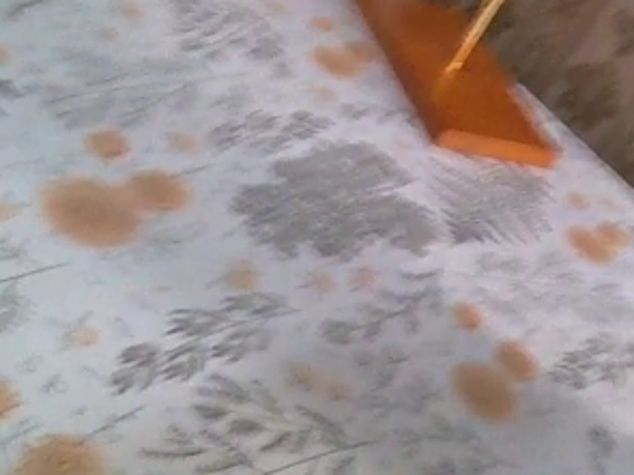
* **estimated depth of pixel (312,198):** 507 mm
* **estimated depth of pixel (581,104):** 794 mm
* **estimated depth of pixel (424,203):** 557 mm
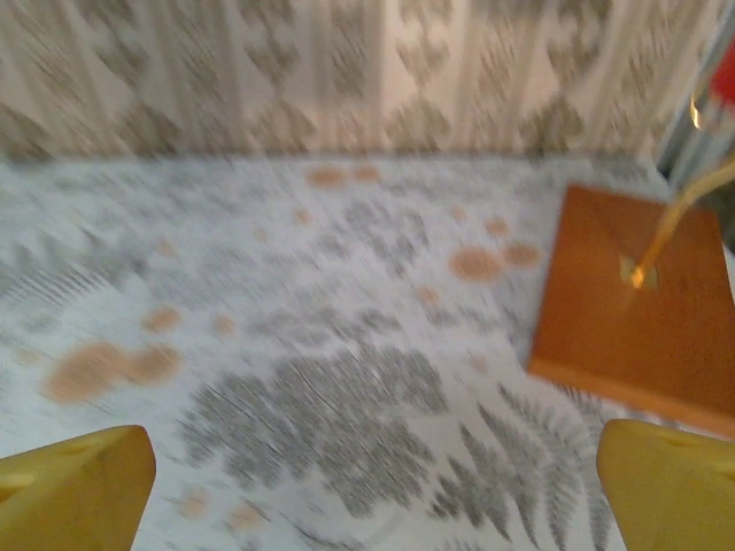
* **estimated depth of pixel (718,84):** 238 mm
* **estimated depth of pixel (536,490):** 230 mm
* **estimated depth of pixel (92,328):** 308 mm
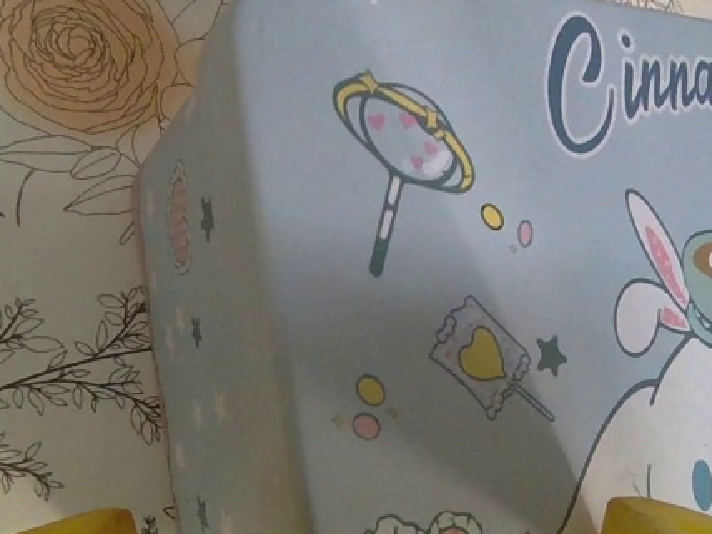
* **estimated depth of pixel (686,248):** 111 mm
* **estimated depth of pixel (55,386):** 127 mm
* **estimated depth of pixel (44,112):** 135 mm
